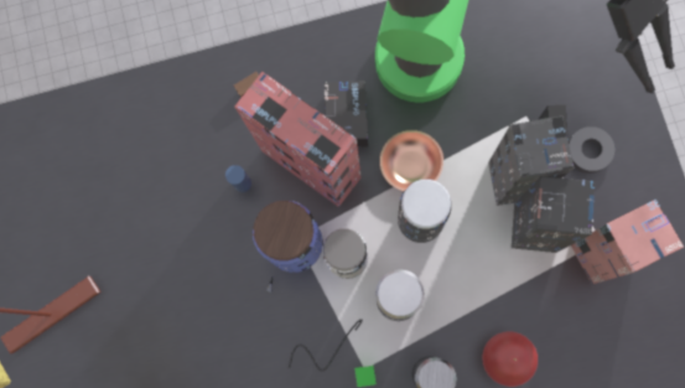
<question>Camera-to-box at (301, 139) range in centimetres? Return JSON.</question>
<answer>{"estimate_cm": 93.5}</answer>
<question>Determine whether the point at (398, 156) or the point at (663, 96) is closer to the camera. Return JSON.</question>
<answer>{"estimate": "point at (398, 156)"}</answer>
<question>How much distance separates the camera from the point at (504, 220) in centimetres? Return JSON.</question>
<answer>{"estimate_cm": 112.5}</answer>
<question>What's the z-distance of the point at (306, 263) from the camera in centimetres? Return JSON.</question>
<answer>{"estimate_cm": 106.6}</answer>
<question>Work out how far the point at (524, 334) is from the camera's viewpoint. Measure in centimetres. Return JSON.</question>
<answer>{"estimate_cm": 108.9}</answer>
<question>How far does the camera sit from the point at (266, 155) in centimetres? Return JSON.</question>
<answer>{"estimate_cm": 116.5}</answer>
